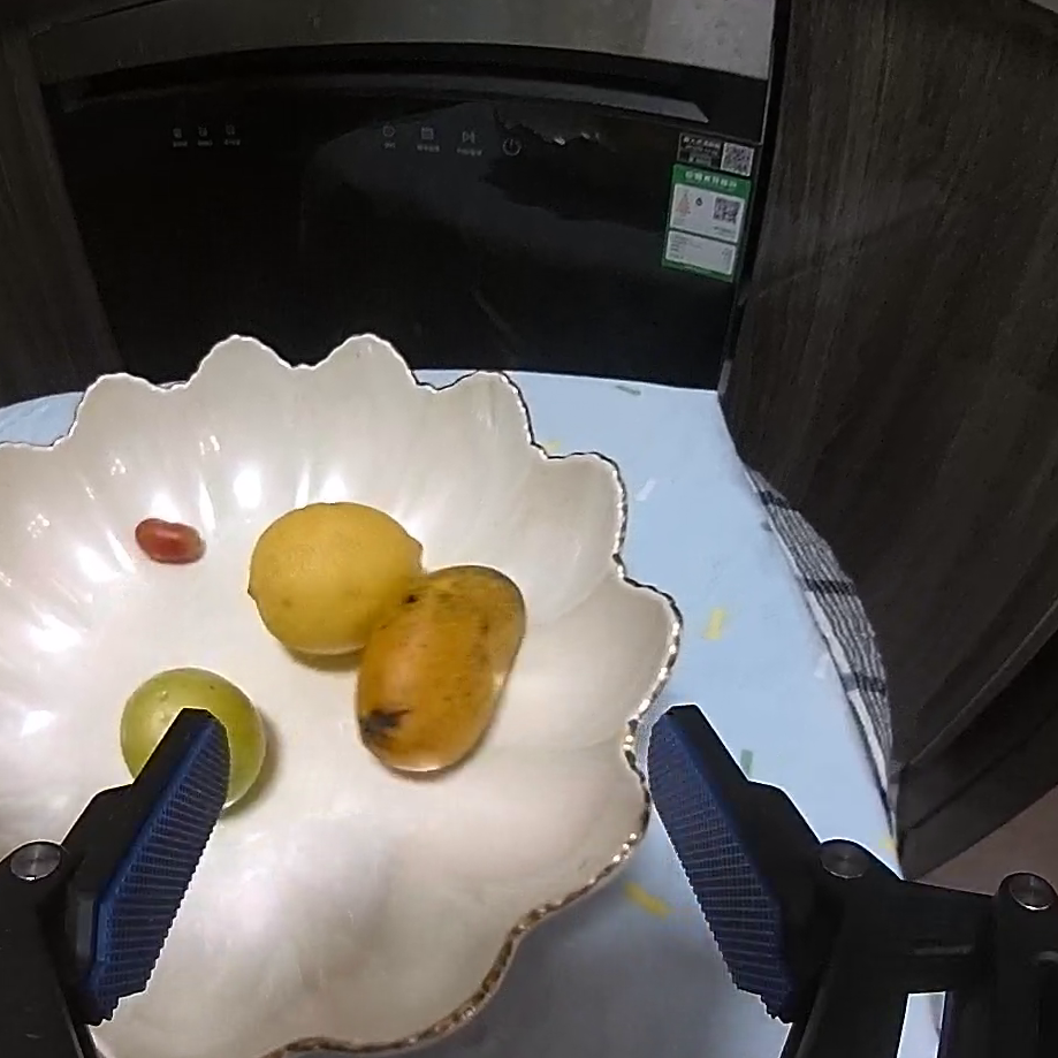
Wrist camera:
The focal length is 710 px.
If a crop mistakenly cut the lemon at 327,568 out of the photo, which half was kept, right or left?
right
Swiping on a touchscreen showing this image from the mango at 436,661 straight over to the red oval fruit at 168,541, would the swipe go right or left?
left
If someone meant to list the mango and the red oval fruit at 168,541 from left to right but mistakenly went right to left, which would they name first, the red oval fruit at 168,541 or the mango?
the mango
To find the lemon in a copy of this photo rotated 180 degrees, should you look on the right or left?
right
